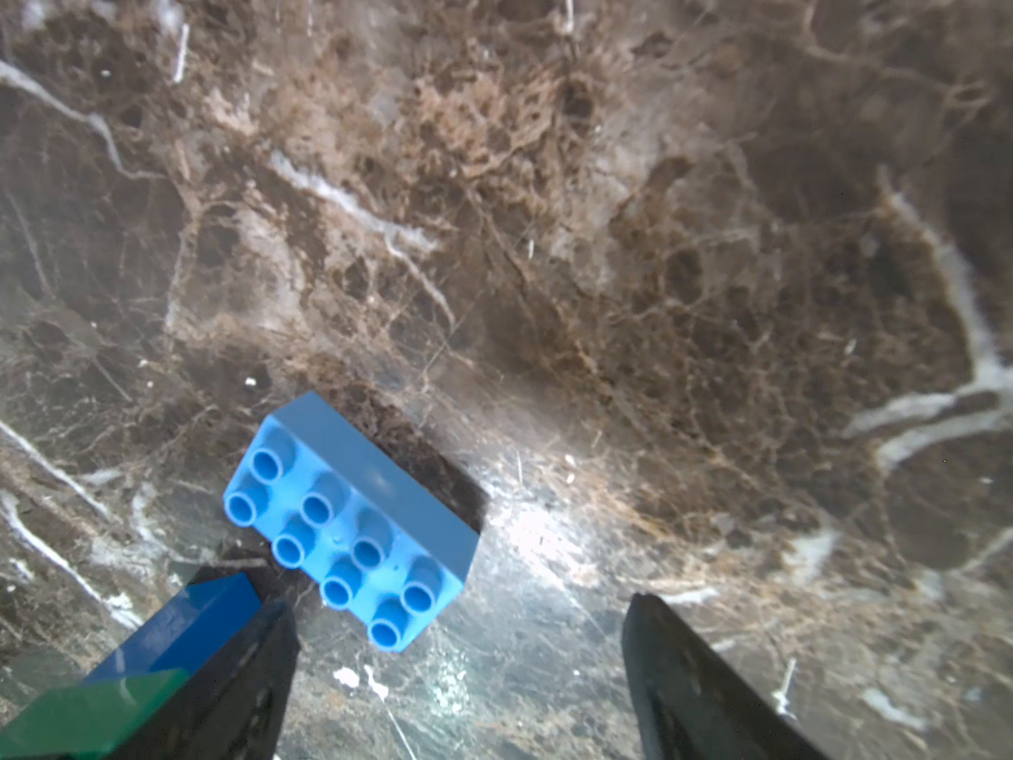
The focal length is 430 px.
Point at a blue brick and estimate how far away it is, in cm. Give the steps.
Position in the image: (352, 524)
Edges: (253, 440), (445, 606)
Apparent size = sqrt((445 - 253)^2 + (606 - 440)^2) = 254 px
Actual size: about 6.2 cm
Depth = focal length * actual size / apparent size = 430 * 6.2 / 254 = 10.5 cm
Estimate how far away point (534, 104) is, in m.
0.09
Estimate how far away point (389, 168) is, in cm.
10.2
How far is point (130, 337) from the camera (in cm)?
13.5
